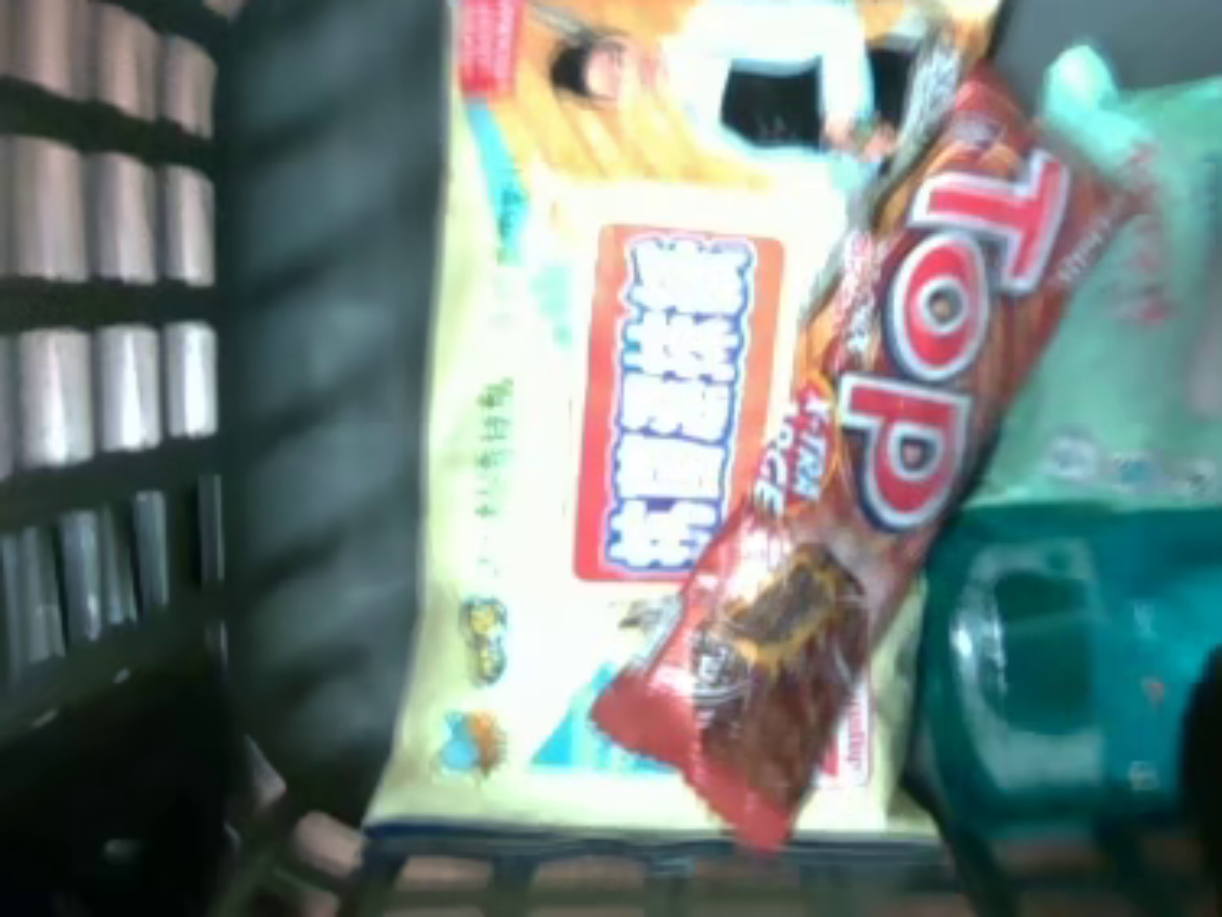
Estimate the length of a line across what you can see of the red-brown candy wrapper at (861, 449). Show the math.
Real size: about 16.1 cm
Edges: (685, 776), (1035, 130)
Size in the image = sqrt((1035 - 685)^2 + (776 - 130)^2) = 735 px
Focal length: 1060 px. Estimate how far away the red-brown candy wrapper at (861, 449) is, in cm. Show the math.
Depth = focal length * real size / size in the image = 1060 * 16.1 / 735 = 23.2 cm
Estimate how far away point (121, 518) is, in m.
0.211
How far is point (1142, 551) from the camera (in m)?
0.236
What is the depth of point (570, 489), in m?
0.228
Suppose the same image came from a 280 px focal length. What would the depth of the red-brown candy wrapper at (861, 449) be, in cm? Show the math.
Depth = focal length * real size / size in the image = 280 * 16.1 / 735 = 6.1 cm
